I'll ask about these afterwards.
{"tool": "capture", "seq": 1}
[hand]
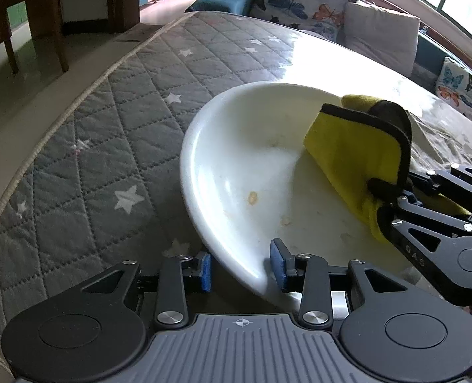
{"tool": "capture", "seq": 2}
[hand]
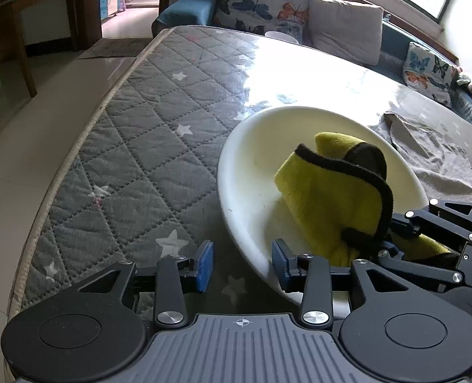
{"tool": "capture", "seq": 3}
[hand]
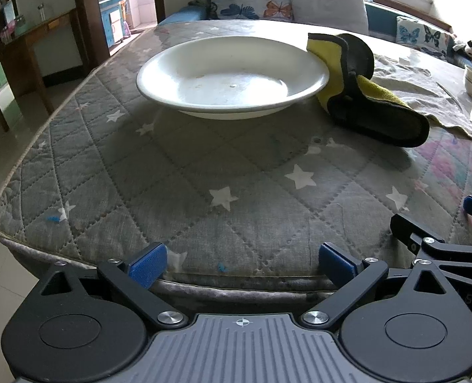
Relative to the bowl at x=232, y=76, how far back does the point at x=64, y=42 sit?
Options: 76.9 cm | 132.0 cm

132.0 cm

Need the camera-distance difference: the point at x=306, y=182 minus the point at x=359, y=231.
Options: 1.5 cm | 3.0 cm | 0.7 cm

3.0 cm

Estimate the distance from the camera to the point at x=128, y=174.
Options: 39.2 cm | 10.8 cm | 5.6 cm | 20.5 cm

20.5 cm

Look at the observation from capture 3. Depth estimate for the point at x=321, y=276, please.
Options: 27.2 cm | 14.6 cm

14.6 cm

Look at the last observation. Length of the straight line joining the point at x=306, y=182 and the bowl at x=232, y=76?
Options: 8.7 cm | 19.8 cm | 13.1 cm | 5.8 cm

19.8 cm

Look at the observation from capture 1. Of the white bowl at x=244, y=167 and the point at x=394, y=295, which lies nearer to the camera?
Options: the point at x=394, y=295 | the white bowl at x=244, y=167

the point at x=394, y=295

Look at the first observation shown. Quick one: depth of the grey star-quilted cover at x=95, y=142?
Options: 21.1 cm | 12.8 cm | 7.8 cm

21.1 cm

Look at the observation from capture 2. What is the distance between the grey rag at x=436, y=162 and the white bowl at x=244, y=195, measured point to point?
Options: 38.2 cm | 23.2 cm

38.2 cm

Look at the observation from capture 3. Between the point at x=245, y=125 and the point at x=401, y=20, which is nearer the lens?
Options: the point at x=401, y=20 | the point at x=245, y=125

the point at x=245, y=125

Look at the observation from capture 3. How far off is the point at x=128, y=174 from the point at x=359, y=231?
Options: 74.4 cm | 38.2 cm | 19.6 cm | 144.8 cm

19.6 cm

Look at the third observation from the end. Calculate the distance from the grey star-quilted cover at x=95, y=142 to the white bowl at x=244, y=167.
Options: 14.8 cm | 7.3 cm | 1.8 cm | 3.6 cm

14.8 cm

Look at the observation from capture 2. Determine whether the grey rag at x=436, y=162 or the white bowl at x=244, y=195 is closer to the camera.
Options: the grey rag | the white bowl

the white bowl

